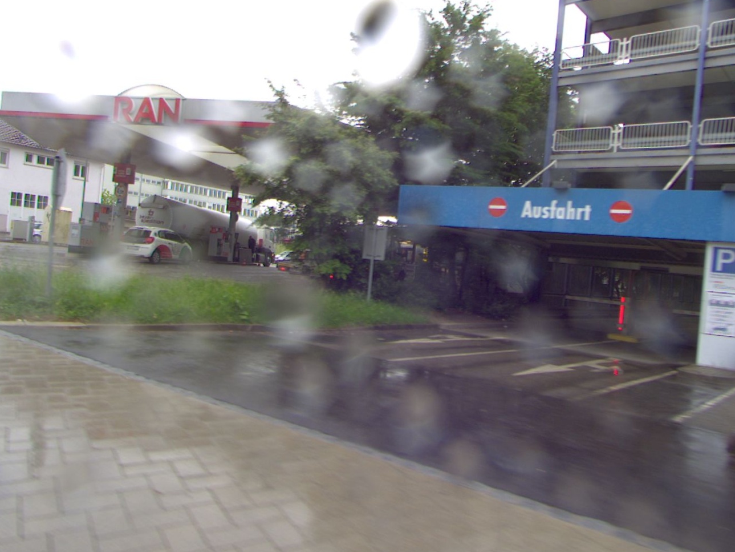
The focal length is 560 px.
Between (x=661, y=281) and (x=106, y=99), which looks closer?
(x=106, y=99)

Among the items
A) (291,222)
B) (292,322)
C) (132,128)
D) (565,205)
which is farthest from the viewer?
(132,128)

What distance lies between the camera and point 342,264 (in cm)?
1522

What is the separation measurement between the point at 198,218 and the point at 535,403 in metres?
21.8

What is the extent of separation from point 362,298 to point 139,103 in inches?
432

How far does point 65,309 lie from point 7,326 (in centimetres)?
96

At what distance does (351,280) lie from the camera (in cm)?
1572

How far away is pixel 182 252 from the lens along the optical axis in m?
24.6

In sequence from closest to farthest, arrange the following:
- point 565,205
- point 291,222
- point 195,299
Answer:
1. point 195,299
2. point 565,205
3. point 291,222

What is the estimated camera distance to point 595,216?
12.7 metres

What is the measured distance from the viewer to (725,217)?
11426 mm

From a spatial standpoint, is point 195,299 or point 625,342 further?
point 625,342

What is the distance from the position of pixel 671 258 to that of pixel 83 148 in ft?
79.0

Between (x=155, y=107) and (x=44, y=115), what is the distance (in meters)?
4.24

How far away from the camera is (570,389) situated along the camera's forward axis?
27.3 feet

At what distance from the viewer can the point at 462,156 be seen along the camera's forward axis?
19.2m

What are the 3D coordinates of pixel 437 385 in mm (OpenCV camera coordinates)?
(2389, 3571, 19169)

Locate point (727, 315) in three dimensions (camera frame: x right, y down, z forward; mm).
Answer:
(7374, 787, 11468)

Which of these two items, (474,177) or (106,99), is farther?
(106,99)

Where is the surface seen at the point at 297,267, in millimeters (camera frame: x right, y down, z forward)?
(-2291, -277, 18481)

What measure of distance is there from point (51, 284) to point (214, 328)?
2574 millimetres

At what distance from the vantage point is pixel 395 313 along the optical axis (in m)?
14.1

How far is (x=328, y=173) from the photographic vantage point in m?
13.4
